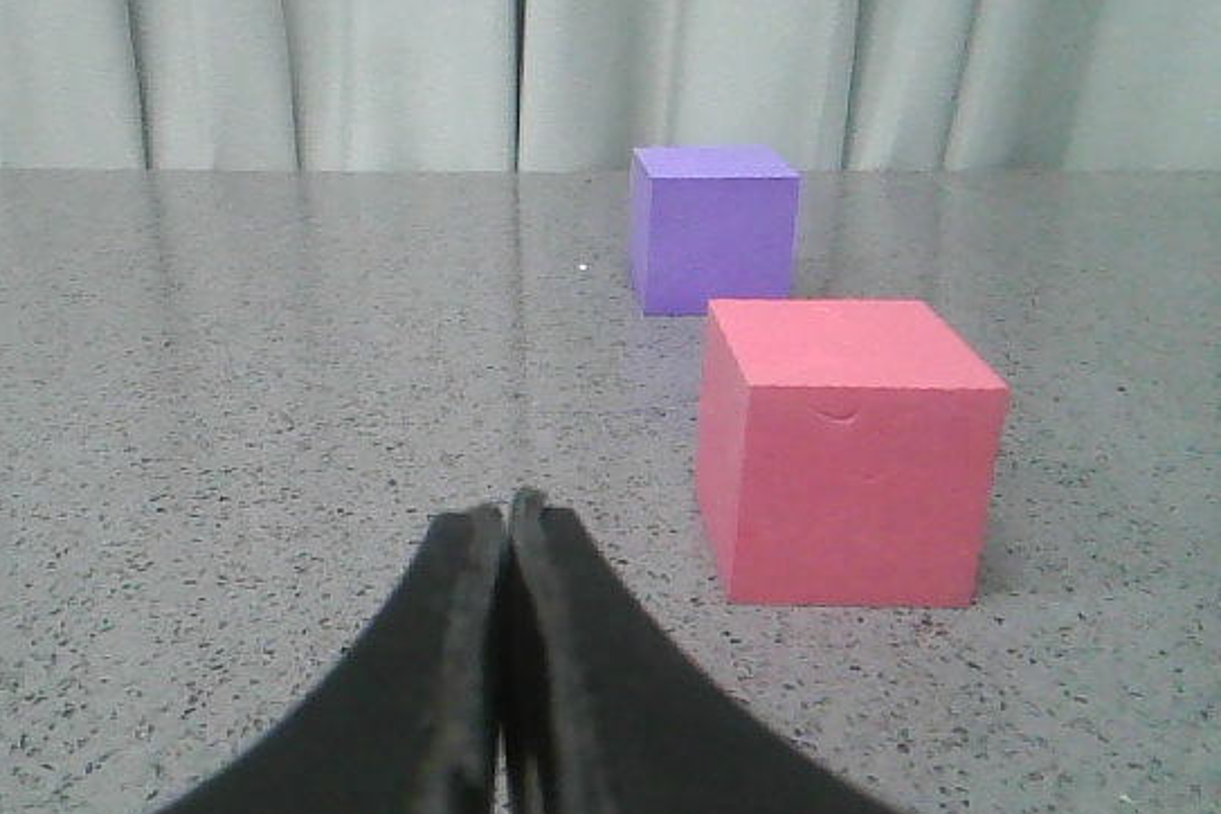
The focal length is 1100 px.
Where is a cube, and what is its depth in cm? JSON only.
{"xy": [853, 417], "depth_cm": 25.6}
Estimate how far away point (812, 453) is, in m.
0.260
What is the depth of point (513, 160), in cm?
73.1
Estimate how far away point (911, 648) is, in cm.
25.9
